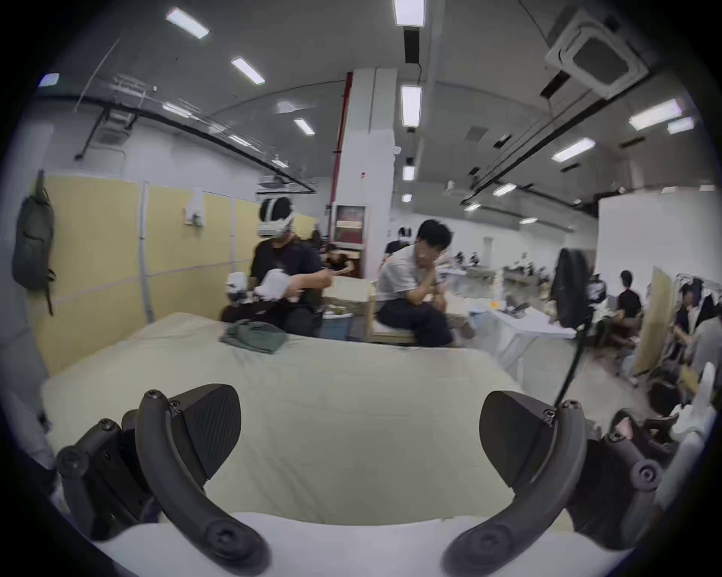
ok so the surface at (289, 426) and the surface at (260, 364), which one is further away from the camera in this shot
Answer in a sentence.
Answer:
The farther one is the surface at (260, 364).
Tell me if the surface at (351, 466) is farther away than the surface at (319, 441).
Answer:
No
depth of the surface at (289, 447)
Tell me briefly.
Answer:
Roughly 42.9 centimeters from the viewpoint.
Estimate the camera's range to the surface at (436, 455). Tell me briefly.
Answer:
42.7 centimeters.
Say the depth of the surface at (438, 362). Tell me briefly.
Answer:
90.7 centimeters.
